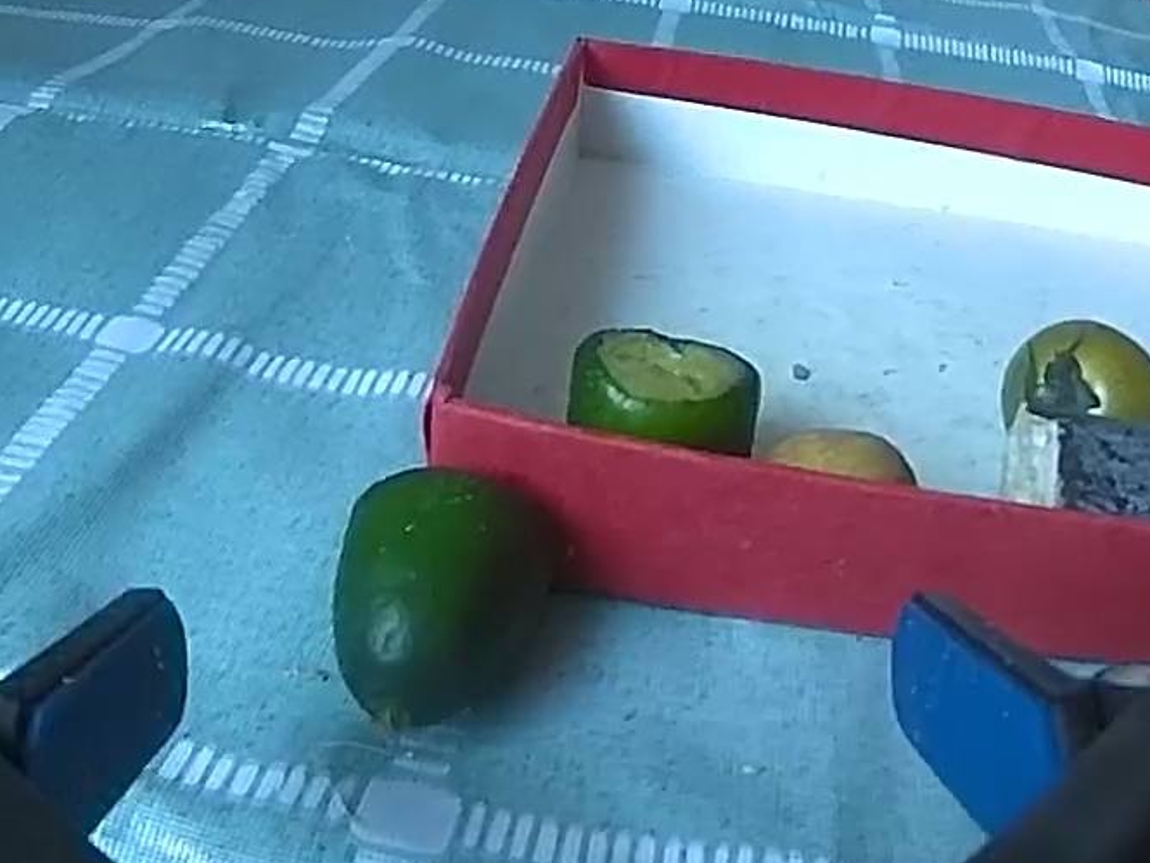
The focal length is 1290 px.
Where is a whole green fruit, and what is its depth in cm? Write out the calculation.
Location: (434, 592)
Endpoints: (415, 727), (470, 472)
Span in the image = √((470 − 415)² + (727 − 472)²) = 261 px
Actual span ≈ 3.8 cm
Distance from the camera = focal length × actual span ÷ span in the image = 1290 × 3.8 ÷ 261 = 18.8 cm
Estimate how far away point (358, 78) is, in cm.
40.9
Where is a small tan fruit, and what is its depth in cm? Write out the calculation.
Location: (836, 452)
Endpoints: (777, 440), (908, 464)
Span in the image = √((908 − 777)² + (464 − 440)²) = 133 px
Actual span ≈ 2.2 cm
Distance from the camera = focal length × actual span ÷ span in the image = 1290 × 2.2 ÷ 133 = 21.3 cm
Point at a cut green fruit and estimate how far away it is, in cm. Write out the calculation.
Location: (663, 391)
Endpoints: (569, 372), (760, 404)
Span in the image = √((760 − 569)² + (404 − 372)²) = 194 px
Actual span ≈ 3.2 cm
Distance from the camera = focal length × actual span ÷ span in the image = 1290 × 3.2 ÷ 194 = 21.3 cm
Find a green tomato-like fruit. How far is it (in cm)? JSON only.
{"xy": [1085, 372], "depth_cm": 22.5}
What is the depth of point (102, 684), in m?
0.115
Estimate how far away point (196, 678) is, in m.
0.182
